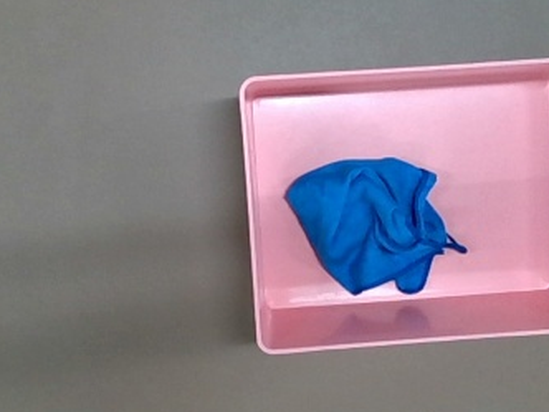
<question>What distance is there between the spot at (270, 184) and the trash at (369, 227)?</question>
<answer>About 108 mm</answer>
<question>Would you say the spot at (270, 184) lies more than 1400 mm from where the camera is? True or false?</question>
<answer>False</answer>
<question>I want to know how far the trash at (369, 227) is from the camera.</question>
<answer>About 620 mm</answer>
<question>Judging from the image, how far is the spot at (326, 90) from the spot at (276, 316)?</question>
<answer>About 231 mm</answer>
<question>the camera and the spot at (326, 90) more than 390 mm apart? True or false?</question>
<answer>True</answer>
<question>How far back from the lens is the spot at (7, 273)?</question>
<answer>About 650 mm</answer>
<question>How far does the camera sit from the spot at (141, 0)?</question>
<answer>About 616 mm</answer>
